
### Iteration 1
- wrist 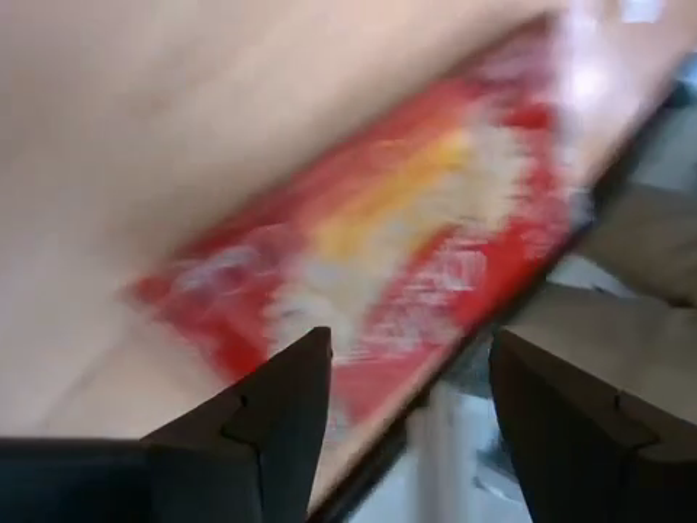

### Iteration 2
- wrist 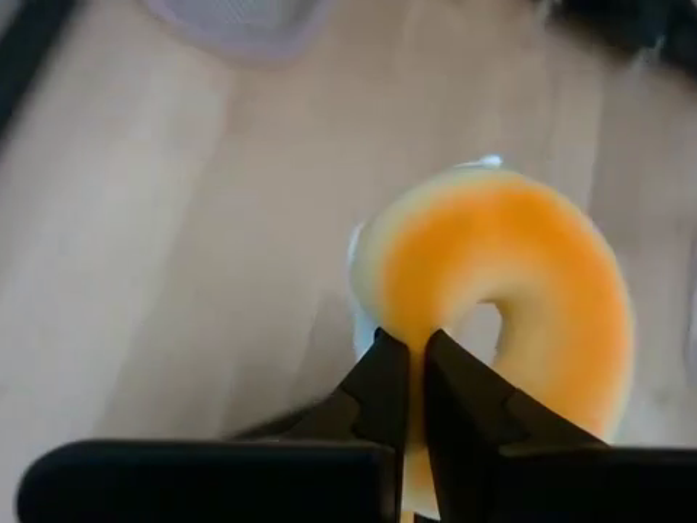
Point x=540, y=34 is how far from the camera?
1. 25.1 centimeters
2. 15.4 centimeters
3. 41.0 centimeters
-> 3
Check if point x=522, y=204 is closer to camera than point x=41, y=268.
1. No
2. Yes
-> 2
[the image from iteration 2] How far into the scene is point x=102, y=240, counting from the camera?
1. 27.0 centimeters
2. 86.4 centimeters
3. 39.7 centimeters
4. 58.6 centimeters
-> 1
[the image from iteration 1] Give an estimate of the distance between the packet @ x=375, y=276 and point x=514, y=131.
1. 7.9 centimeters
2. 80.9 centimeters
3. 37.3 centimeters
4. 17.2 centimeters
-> 1
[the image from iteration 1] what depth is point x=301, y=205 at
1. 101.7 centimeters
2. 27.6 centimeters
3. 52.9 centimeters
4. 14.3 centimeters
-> 4
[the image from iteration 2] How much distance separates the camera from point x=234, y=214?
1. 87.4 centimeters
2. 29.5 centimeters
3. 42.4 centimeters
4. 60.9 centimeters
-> 2
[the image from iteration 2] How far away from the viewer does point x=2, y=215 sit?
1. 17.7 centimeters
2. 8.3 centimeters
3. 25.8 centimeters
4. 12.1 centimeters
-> 3
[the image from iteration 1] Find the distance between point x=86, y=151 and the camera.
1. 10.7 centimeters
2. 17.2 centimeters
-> 1
